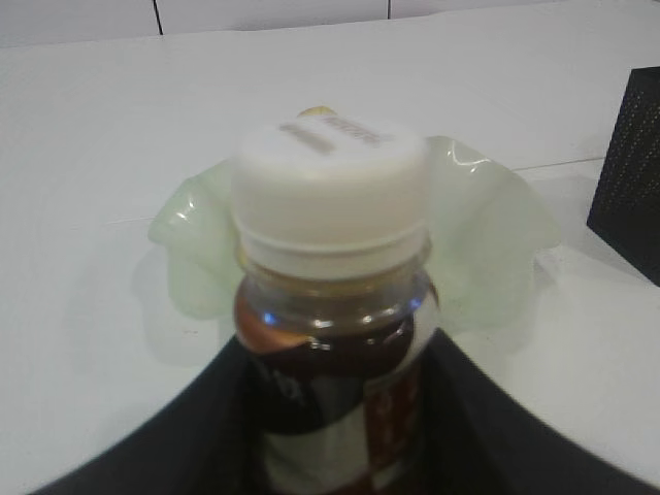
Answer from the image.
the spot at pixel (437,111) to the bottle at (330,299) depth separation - 17.6 in
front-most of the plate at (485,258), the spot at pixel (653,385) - the spot at pixel (653,385)
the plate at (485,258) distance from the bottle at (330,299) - 8.8 in
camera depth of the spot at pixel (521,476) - 2.5 in
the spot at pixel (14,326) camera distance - 11.7 in
